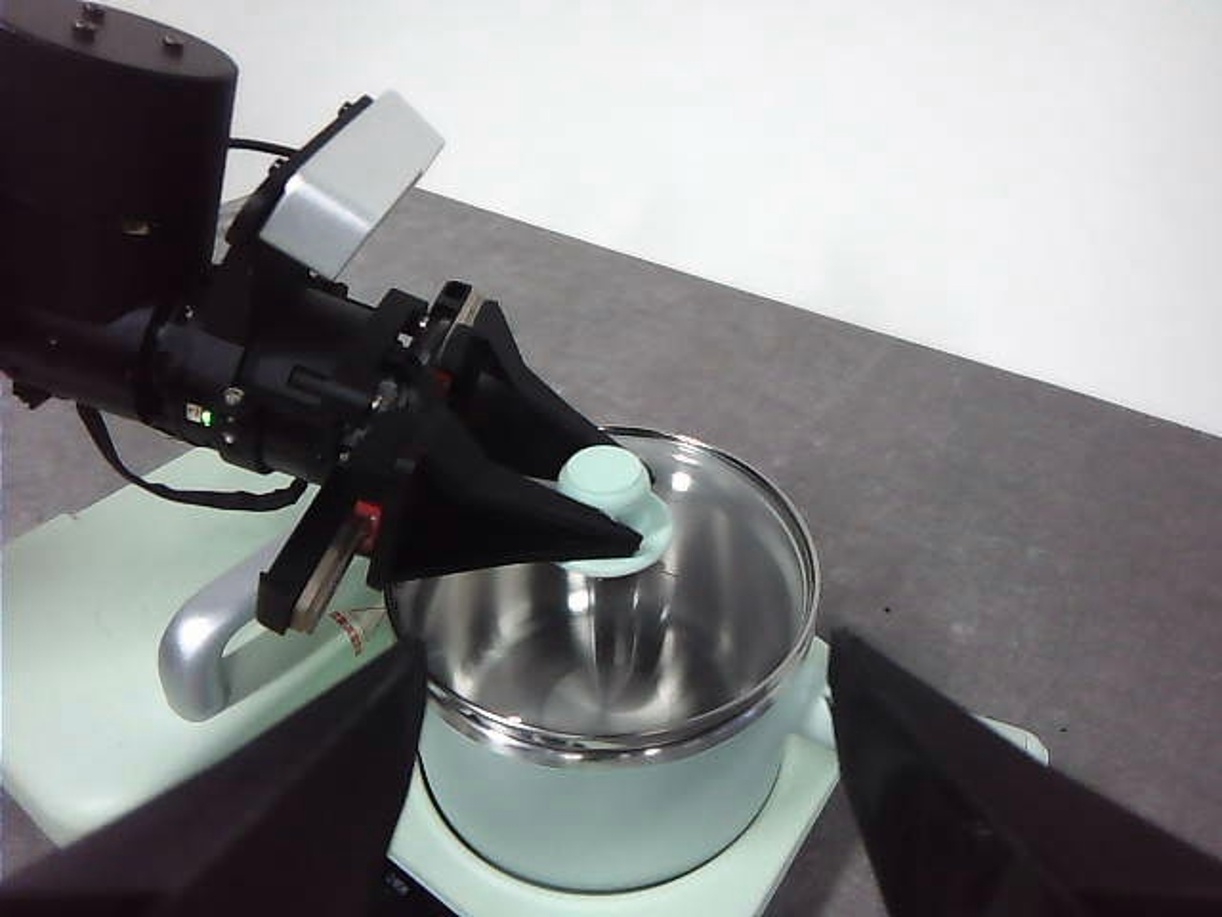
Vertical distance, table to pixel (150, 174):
28.6 centimetres
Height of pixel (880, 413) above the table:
0.0 centimetres
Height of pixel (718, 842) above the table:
6.0 centimetres
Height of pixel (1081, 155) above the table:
17.0 centimetres
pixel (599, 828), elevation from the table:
9.4 centimetres
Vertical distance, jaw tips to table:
26.6 centimetres
